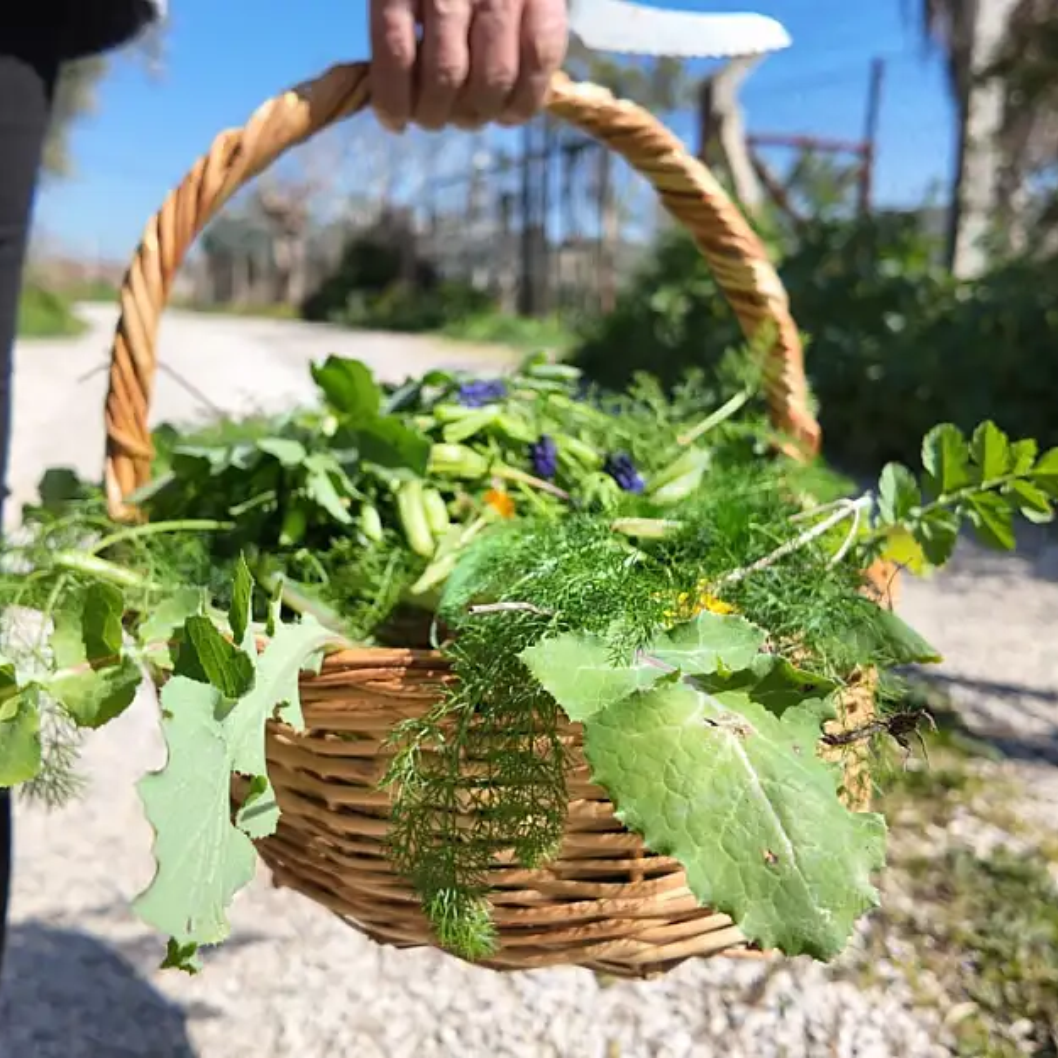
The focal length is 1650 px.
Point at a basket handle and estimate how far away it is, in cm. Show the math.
Pixel: (344, 102)
Edge pixels: (129, 271), (755, 237)
Size in pixels = sqrt((755 - 129)**2 + (271 - 237)**2) = 627 px
True size ~ 29.0 cm
Depth = focal length * true size / size in pixels = 1650 * 29.0 / 627 = 76.3 cm
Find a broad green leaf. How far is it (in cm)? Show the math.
Pixel: (742, 813)
Edge pixels: (618, 703), (862, 914)
Size in pixels = sqrt((862 - 618)**2 + (914 - 703)**2) = 323 px
True size ~ 10.1 cm
Depth = focal length * true size / size in pixels = 1650 * 10.1 / 323 = 51.6 cm
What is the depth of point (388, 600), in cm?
71.1
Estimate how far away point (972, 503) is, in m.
0.715
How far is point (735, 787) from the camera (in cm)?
52.2
